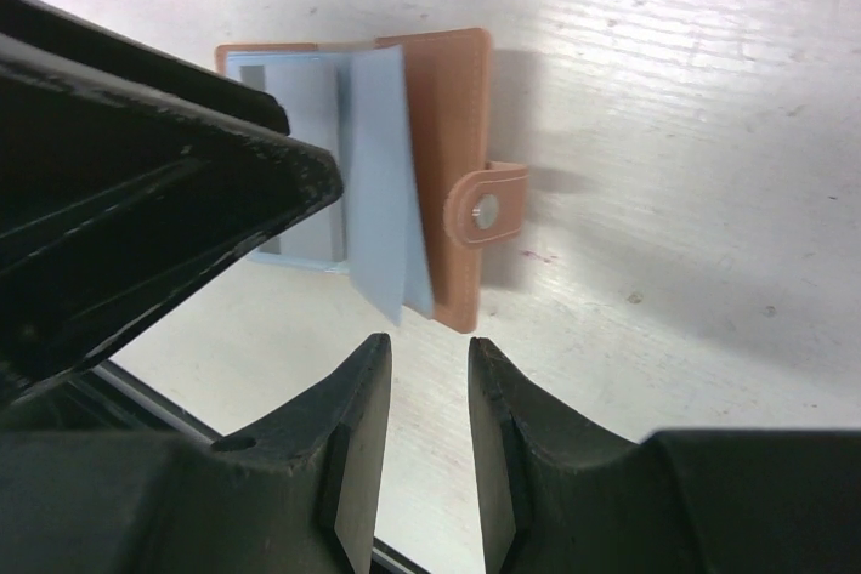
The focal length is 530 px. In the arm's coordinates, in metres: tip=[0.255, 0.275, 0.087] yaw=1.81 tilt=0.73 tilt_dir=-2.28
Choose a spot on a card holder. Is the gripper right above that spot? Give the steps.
Card holder: at (473, 188)
Spot straight below the gripper: (519, 275)
Error right in the image ≈ 0.007 m, after correcting for the viewing angle (in raw pixels, the point is left of the landing spot)
Error up in the image ≈ 0.044 m
Image right, in the arm's axes = (cos(yaw), sin(yaw)) = (cos(1.81), sin(1.81)) = (-0.237, 0.972)
Image up, in the arm's axes = (-sin(yaw), cos(yaw)) = (-0.972, -0.237)
Move = error right · image right + error up · image up = 0.007 · (-0.237, 0.972) + 0.044 · (-0.972, -0.237) = (-0.044, -0.004) m
New position = tip + move = (0.255, 0.275) + (-0.044, -0.004) = (0.211, 0.271) m
Length of the move = √((-0.044)² + (-0.004)²) = 0.044 m
Lined up (within 0.02 m)? 0.044 ≥ 0.02, so no
